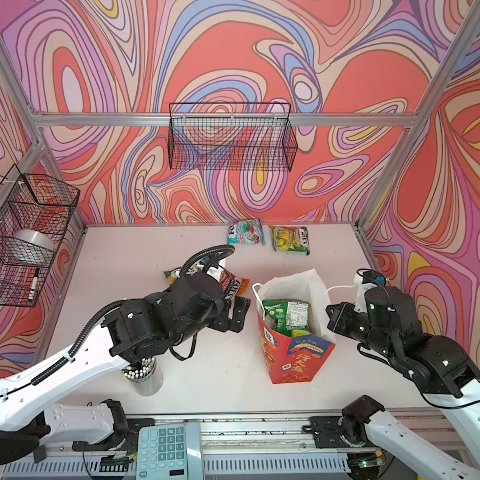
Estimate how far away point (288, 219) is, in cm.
126.8
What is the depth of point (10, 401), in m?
0.386
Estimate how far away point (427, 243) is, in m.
0.900
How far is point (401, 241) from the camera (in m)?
1.026
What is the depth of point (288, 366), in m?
0.760
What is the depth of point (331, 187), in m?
1.156
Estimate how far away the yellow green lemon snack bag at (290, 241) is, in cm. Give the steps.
Endpoints: (272, 241), (309, 241)
Real span ≈ 14.5 cm
Apparent span = 309 − 272 = 37 px
Focal length ≈ 290 px
Distance from the camera = focal length × real span / apparent span = 290 × 14.5 / 37 = 113.6 cm
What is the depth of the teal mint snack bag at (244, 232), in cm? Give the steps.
Endpoints: (226, 232), (263, 232)
Real span ≈ 15.4 cm
Apparent span = 263 − 226 = 37 px
Distance from the camera = focal length × real span / apparent span = 290 × 15.4 / 37 = 120.7 cm
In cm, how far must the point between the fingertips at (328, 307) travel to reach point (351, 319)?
11.1
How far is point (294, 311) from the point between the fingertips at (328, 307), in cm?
11.7
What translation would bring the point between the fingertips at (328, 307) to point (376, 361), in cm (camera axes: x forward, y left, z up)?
-17.1, -1.7, -6.5
